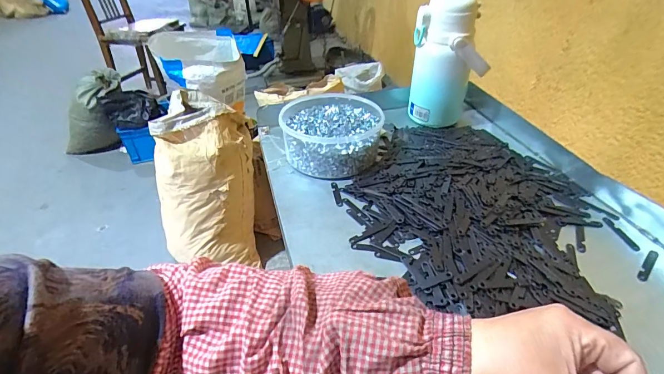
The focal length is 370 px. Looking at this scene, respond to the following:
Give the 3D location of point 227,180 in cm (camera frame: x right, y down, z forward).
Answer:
(-34.0, -2.1, 120.6)

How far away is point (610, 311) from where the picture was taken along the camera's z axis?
0.344 meters

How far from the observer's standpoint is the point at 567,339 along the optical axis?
225 mm

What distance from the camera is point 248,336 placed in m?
0.254

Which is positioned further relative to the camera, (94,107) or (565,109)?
(94,107)

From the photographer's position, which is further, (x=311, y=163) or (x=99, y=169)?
(x=99, y=169)

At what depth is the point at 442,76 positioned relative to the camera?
1.953 feet

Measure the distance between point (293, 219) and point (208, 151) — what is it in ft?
2.615

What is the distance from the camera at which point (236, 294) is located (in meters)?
0.277

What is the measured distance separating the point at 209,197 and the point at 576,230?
1033 mm

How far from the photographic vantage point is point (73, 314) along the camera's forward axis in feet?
0.713

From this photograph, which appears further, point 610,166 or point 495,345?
point 610,166

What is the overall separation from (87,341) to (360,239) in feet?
0.897

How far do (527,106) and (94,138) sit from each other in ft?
7.070

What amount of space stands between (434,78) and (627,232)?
1.108 ft

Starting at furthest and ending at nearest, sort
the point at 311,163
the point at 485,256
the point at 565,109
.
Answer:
the point at 565,109 → the point at 311,163 → the point at 485,256

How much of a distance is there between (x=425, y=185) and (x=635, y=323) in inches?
9.75

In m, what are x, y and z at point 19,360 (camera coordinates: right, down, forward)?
(-0.160, 0.089, 0.190)

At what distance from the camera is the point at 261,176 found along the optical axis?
1.504 metres

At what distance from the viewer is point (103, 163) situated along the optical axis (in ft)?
6.855

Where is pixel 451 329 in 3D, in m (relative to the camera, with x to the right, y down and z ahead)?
(0.079, 0.095, 0.245)

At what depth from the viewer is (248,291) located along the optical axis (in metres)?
0.279

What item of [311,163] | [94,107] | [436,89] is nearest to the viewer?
[311,163]
